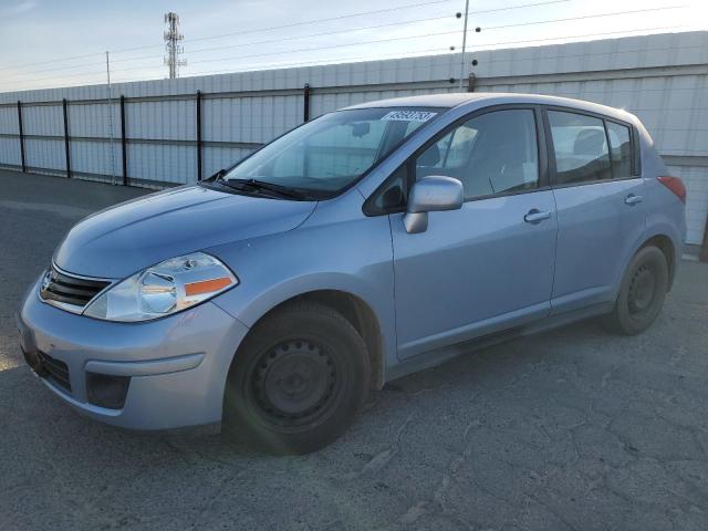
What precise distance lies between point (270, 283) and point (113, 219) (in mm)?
1033

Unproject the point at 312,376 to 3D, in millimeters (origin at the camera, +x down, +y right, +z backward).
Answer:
(505, -189, -2650)

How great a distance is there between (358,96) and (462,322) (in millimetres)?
8827

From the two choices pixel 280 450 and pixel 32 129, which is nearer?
pixel 280 450

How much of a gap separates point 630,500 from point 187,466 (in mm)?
1900

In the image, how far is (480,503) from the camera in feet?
7.81

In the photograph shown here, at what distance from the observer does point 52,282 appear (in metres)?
2.67

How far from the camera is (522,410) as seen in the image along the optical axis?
3215mm

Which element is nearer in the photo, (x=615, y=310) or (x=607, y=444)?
(x=607, y=444)

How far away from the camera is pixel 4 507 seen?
2283 millimetres

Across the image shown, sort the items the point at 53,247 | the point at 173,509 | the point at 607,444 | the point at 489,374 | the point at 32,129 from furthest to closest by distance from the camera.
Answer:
the point at 32,129 → the point at 53,247 → the point at 489,374 → the point at 607,444 → the point at 173,509

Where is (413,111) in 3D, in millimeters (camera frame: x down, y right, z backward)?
(-882, 338, -3334)

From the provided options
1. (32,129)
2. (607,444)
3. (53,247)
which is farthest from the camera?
(32,129)

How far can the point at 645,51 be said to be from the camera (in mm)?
7801

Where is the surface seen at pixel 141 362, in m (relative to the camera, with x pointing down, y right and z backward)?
(0.37, -0.82, -2.25)

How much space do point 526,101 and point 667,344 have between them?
220 cm

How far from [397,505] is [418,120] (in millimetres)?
1957

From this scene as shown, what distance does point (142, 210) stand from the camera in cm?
296

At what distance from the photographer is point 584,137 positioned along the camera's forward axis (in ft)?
12.8

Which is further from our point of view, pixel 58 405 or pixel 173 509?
pixel 58 405

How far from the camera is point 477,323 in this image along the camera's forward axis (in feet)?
10.6

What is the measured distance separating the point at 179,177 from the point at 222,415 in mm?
13863

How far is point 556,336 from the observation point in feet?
14.7
